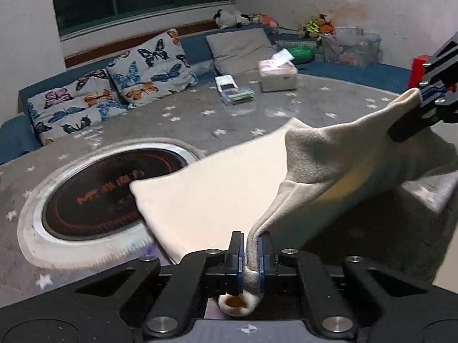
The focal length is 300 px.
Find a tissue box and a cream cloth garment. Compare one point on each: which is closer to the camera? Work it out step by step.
Tissue box: at (274, 78), depth ≈ 68.6 cm
Cream cloth garment: at (253, 196), depth ≈ 33.2 cm
Compare the depths: 33.2 < 68.6
Closer: cream cloth garment
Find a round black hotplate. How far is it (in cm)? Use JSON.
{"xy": [92, 205], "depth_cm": 37.2}
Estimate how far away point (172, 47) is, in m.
2.10
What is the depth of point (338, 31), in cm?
209.8
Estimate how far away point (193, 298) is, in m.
0.07
